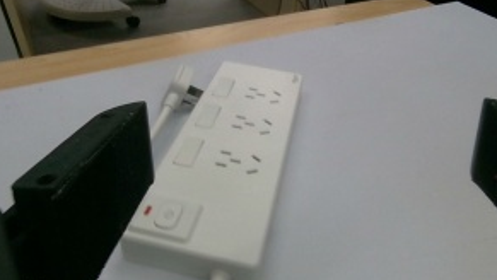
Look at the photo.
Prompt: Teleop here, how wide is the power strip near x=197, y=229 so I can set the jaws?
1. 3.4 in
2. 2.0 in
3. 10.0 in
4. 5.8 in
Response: 1

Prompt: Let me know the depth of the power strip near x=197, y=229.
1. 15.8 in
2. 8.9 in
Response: 2

